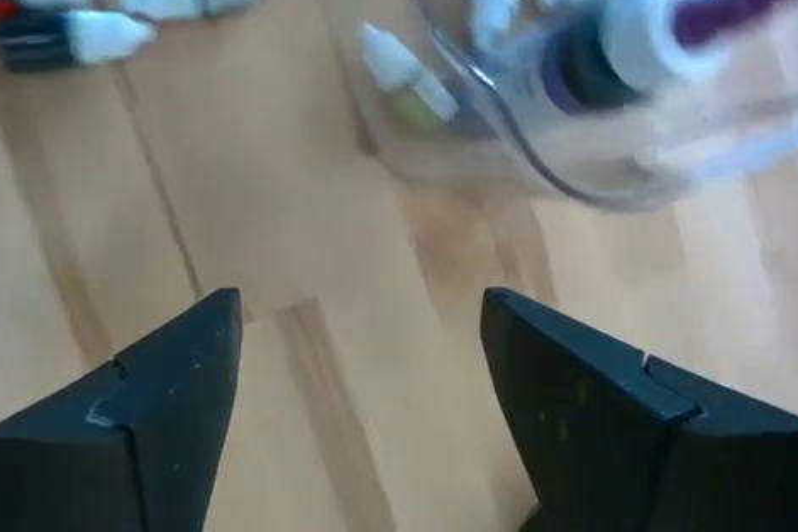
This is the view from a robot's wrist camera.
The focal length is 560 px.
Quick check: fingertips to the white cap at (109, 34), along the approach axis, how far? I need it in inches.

4.0 in

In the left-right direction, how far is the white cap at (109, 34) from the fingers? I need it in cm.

8.3 cm left

